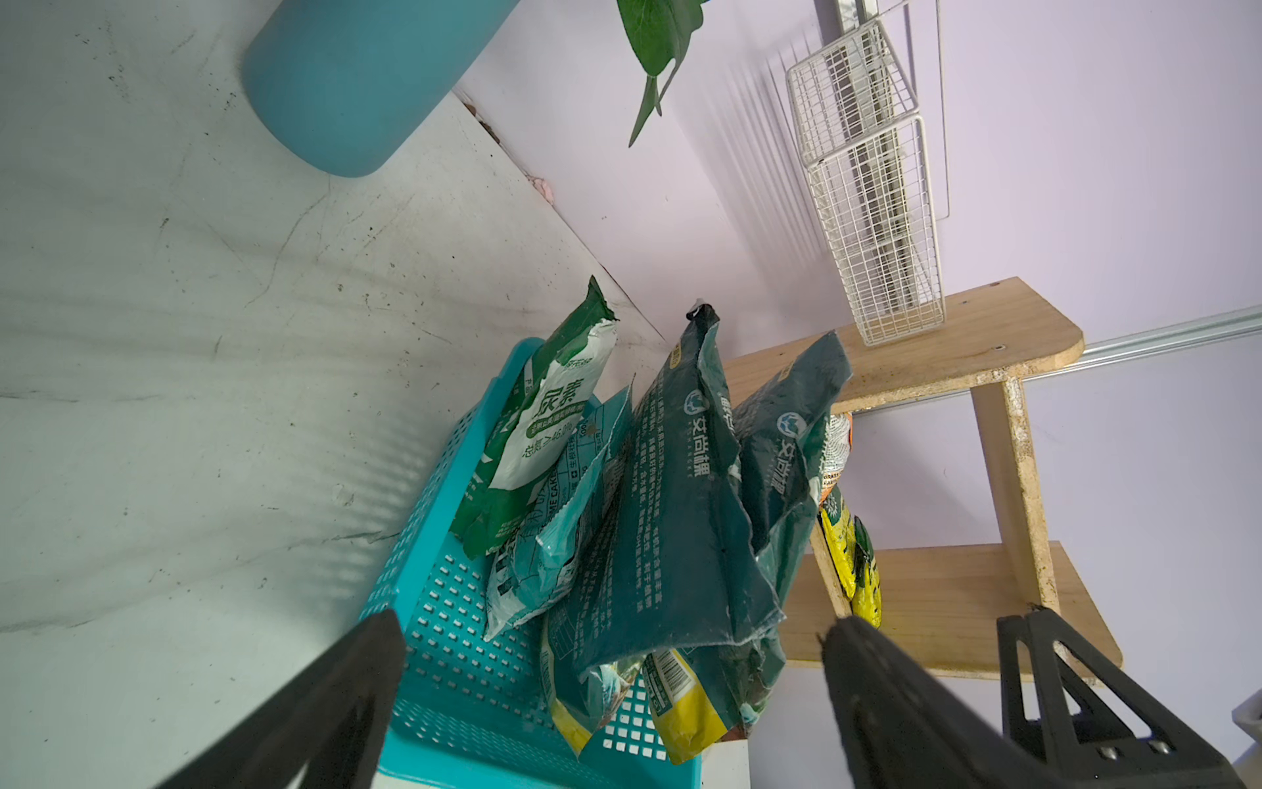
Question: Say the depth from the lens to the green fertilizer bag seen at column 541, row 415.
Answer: 11.2 in

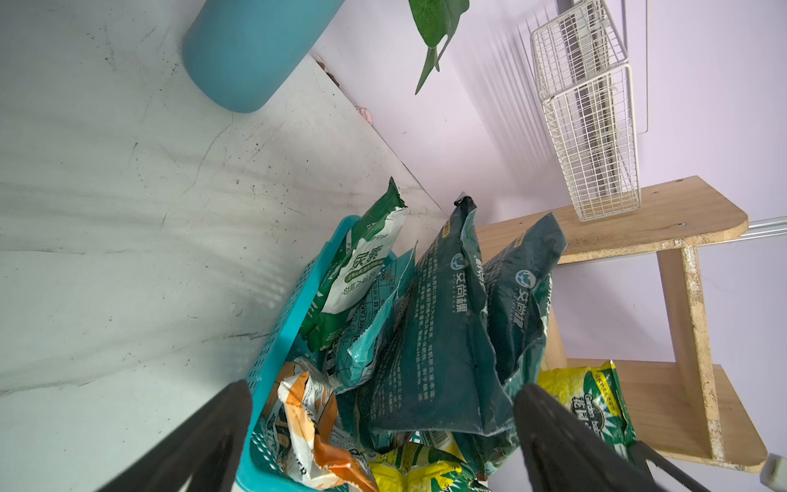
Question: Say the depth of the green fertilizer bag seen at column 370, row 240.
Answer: 9.6 in

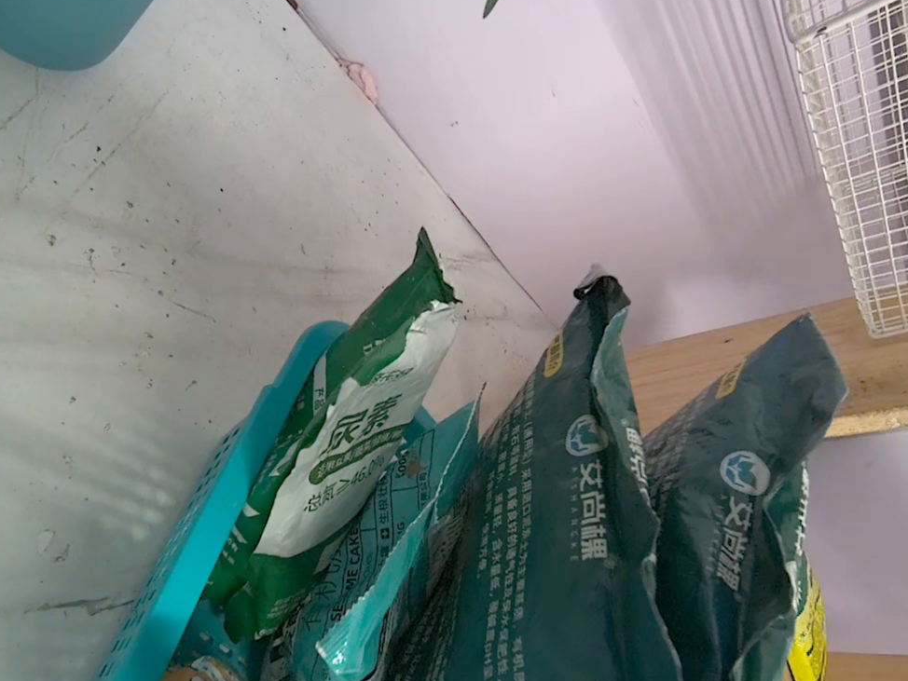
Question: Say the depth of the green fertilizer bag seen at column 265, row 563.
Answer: 11.1 in

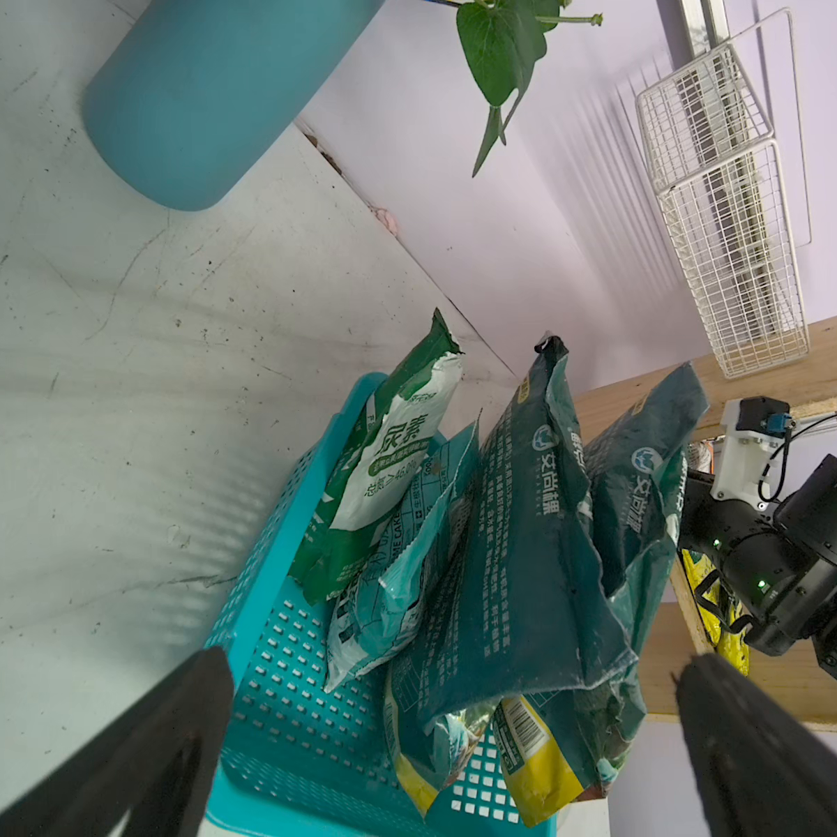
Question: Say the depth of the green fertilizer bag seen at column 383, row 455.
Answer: 11.5 in

